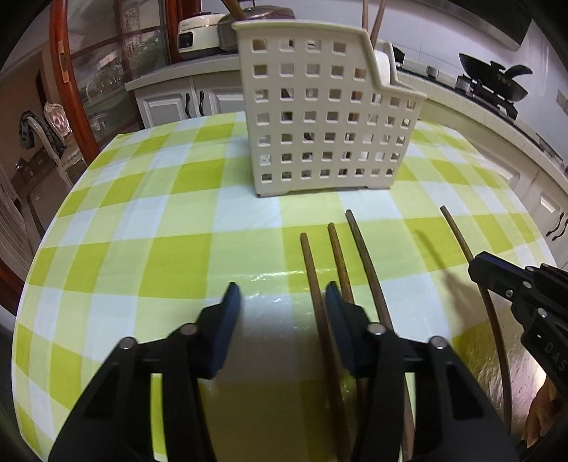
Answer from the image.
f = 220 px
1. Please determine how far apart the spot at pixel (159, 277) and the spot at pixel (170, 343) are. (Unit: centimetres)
9.6 centimetres
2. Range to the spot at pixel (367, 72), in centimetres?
11.3 centimetres
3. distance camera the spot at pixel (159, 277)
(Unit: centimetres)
14.7 centimetres
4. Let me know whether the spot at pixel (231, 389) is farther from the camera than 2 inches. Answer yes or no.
yes
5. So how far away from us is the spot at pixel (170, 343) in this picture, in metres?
0.067 metres
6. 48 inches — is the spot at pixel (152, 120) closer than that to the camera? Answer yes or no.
yes
